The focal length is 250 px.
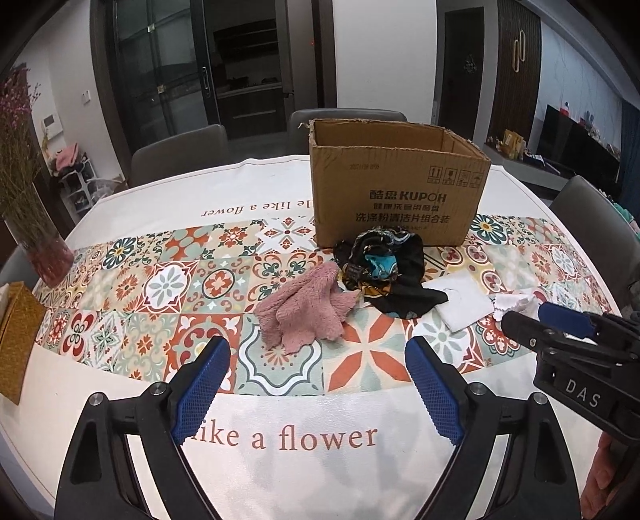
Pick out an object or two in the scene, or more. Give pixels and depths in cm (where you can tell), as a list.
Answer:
- pink fluffy cloth [306, 316]: 24.6 cm
- open cardboard box [396, 200]: 28.3 cm
- black patterned scarf [384, 268]: 26.4 cm
- crumpled white wipe [514, 302]: 24.0 cm
- white tablecloth [280, 440]: 18.6 cm
- woven gold mat [16, 332]

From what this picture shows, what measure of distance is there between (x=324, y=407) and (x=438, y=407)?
0.516ft

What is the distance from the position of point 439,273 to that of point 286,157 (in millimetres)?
496

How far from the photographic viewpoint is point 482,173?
0.793ft

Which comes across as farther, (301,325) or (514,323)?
(301,325)

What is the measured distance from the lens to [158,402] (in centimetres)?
6.2

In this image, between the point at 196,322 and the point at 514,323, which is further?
the point at 196,322

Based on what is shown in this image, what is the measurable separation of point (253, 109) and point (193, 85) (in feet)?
6.269

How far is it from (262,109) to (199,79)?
1928 mm

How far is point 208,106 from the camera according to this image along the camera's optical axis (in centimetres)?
116.2

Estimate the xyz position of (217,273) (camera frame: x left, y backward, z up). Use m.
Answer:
(0.143, -0.331, -0.002)

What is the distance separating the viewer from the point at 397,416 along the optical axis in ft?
0.639

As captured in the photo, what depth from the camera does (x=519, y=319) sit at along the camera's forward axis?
0.386 feet

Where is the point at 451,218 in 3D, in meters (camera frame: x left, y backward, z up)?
(-0.186, -0.300, 0.075)

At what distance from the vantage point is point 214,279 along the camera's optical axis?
32.4 cm

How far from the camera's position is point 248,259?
0.347 meters

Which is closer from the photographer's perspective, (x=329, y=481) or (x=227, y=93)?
(x=329, y=481)

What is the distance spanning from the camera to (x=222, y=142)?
614 millimetres
